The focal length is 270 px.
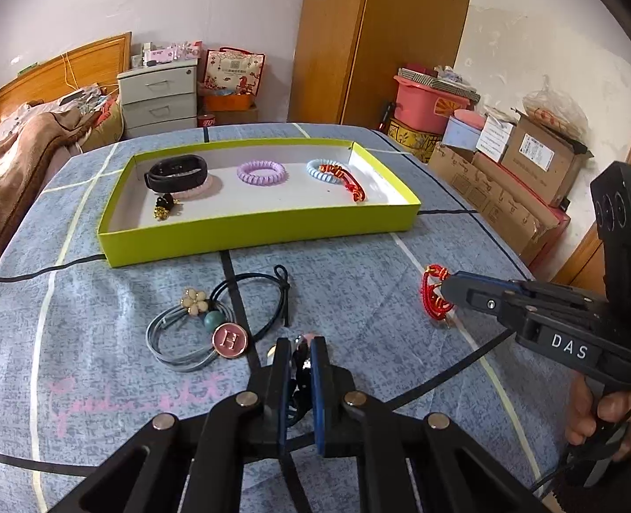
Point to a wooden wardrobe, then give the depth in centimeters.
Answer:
(374, 47), 84.3 centimeters

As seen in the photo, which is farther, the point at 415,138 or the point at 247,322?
the point at 415,138

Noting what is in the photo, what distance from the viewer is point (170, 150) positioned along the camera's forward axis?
0.255m

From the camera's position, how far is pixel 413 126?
992 mm

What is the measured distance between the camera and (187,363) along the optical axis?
13.2 cm

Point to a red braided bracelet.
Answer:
(433, 294)

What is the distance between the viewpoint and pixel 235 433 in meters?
0.058

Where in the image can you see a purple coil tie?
[261, 173]

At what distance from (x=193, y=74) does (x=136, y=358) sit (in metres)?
1.315

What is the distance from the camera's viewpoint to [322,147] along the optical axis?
12.76 inches

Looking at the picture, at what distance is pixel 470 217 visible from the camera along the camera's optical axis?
314 millimetres

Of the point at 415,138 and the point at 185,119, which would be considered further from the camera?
the point at 185,119

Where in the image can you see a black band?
(176, 171)

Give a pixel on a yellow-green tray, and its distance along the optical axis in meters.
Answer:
(259,232), 0.197 meters

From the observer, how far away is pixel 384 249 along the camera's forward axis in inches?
9.19

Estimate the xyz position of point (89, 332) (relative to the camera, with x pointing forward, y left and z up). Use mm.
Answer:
(126, 147, -47)

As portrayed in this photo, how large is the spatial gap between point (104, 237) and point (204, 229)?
7.6cm

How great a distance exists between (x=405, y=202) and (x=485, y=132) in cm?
83.8

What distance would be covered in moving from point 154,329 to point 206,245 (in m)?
0.073

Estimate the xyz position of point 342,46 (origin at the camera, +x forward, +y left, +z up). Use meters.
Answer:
(0.891, -0.128, 0.894)

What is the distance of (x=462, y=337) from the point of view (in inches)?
6.95

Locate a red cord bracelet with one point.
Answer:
(350, 184)

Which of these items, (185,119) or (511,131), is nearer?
(511,131)
